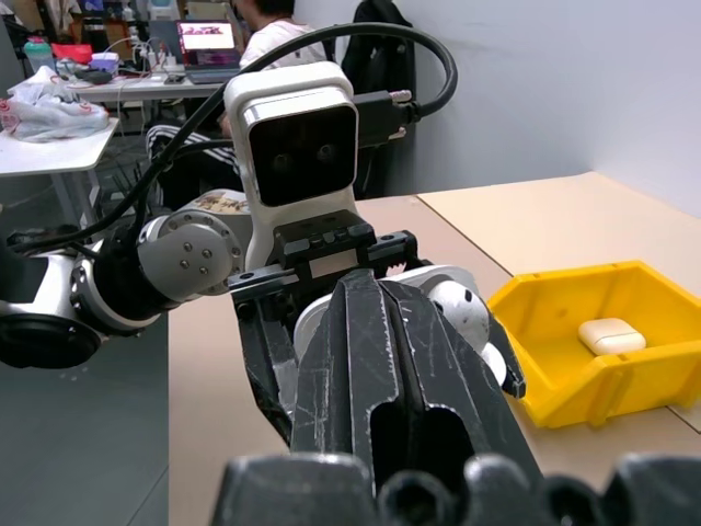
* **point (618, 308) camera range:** 41.7 cm
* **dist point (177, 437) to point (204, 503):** 5.9 cm
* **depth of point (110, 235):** 26.3 cm
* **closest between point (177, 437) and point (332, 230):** point (332, 230)
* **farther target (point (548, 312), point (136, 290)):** point (548, 312)
